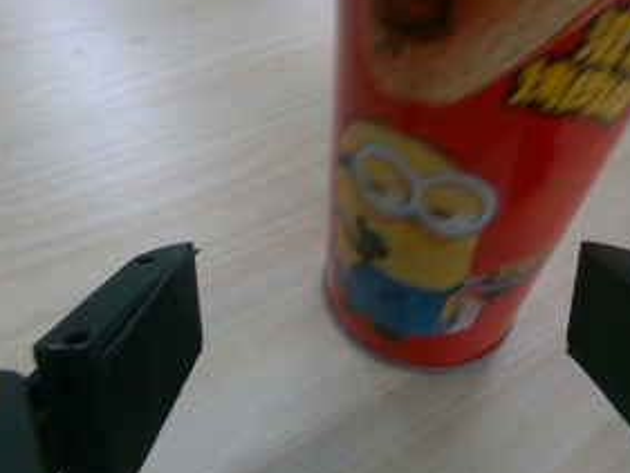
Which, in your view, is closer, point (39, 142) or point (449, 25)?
point (449, 25)

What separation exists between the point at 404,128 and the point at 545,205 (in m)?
0.04

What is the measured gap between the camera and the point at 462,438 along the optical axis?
0.14 metres

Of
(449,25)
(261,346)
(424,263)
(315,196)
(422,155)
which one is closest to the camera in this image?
(449,25)

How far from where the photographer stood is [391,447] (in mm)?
139

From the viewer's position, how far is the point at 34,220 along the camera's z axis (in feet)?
0.63

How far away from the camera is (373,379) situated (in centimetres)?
15.3

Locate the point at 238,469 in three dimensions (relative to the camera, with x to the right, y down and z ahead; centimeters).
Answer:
(-2.1, 6.4, 13.5)

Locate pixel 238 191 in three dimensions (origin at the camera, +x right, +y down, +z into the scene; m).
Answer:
(-0.031, -0.019, 0.205)

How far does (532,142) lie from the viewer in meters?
0.09

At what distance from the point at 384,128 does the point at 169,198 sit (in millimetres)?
128

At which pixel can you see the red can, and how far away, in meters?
(456,178), 0.096 meters

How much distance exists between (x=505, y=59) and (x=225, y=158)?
0.526ft

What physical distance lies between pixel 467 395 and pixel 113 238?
5.44 inches

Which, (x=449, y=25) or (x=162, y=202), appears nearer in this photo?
(x=449, y=25)

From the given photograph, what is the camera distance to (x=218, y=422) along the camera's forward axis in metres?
0.14

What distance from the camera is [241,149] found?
0.22 meters

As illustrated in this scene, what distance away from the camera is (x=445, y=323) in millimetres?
134
